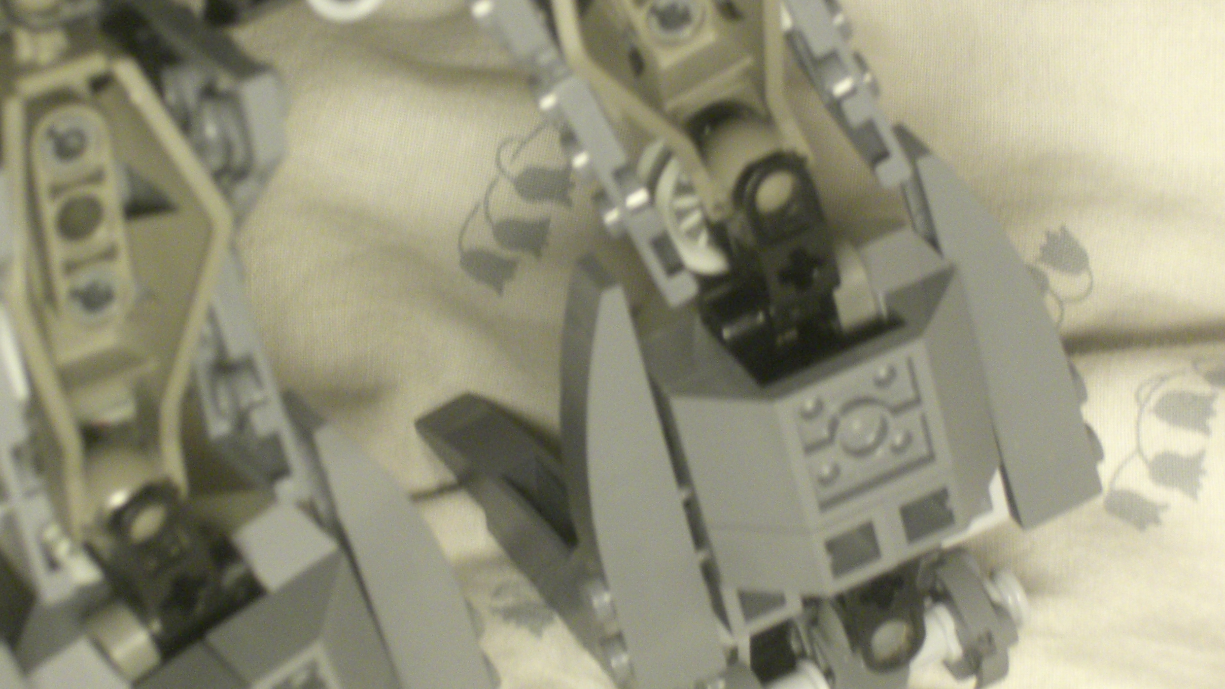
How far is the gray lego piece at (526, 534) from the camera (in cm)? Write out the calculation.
Opposite edges: (438, 407), (625, 668)
Real span ≈ 3.3 cm
Apparent span = √((625 − 438)² + (668 − 407)²) = 321 px
Focal length ≈ 3800 px
Depth = focal length × real span ÷ apparent span = 3800 × 3.3 ÷ 321 = 39.1 cm
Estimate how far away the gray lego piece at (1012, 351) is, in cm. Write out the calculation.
Opposite edges: (903, 129), (1025, 526)
Real span ≈ 4.3 cm
Apparent span = √((1025 − 903)² + (526 − 129)²) = 415 px
Depth = focal length × real span ÷ apparent span = 3800 × 4.3 ÷ 415 = 39.4 cm
